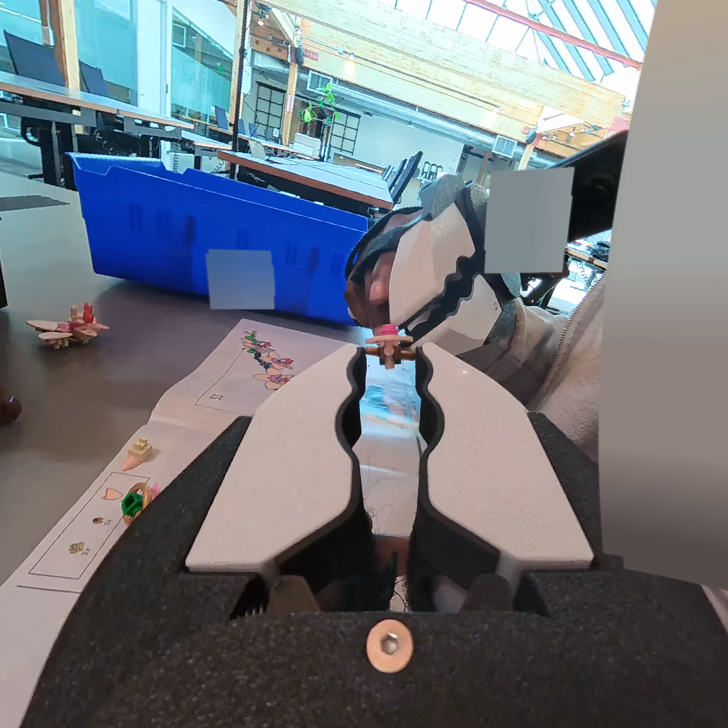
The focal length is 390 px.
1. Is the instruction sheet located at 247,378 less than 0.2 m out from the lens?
No.
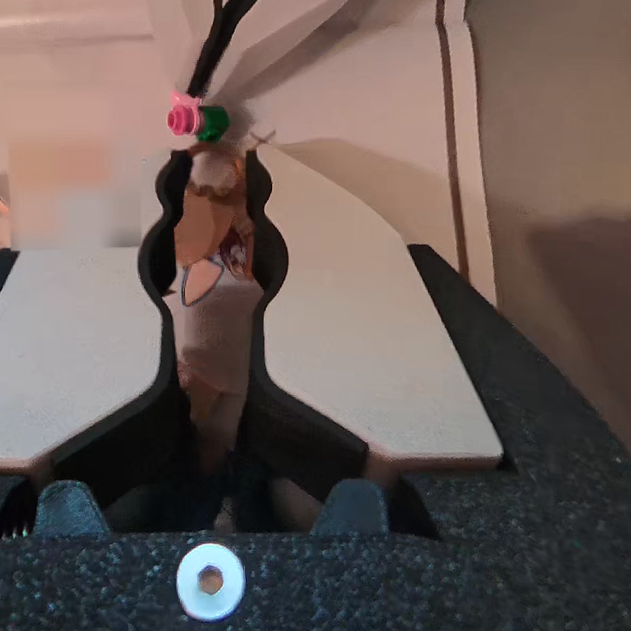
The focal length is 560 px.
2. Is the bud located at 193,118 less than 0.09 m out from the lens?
No.
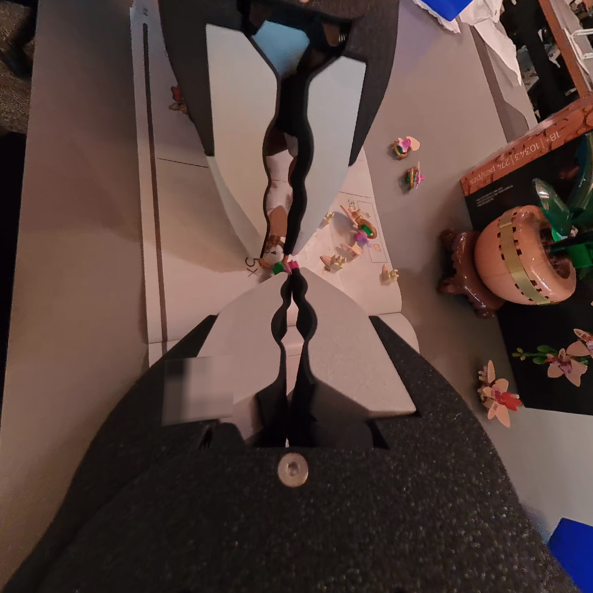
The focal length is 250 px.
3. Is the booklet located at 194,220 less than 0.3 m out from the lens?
Yes.
